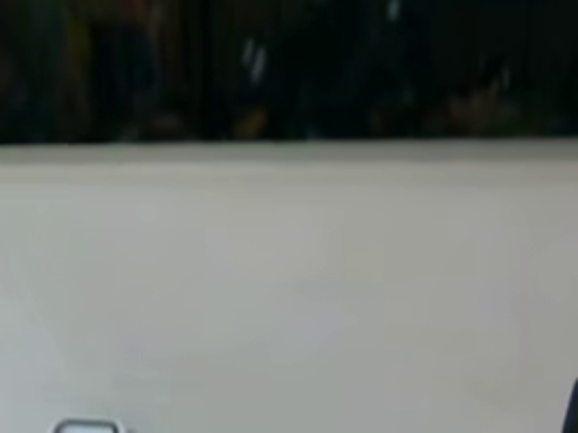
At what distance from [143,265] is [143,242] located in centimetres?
2.6

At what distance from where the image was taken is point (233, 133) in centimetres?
74.2

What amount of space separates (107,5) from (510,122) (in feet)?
1.418

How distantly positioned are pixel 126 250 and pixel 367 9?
35.1cm

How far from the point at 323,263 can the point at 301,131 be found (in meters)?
0.141

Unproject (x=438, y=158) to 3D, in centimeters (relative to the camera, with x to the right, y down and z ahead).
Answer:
(14.3, -5.7, 69.9)

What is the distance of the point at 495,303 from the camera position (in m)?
0.727

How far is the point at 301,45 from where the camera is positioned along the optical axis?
71.6cm

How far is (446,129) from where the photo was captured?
2.405ft

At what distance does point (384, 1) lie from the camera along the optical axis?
70.2 cm

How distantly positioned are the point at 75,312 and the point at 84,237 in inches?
3.49

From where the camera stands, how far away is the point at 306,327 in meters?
0.740

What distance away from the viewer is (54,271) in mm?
739

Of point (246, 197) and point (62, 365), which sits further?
point (62, 365)

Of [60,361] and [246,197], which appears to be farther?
[60,361]

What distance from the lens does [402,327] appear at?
2.412 feet

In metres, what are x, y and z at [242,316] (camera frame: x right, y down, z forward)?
(-0.052, 0.106, 0.740)

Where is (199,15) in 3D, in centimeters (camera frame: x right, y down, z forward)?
(-9.4, -20.9, 71.0)

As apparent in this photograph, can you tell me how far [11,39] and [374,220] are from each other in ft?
1.420

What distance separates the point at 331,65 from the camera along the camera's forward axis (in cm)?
72.0
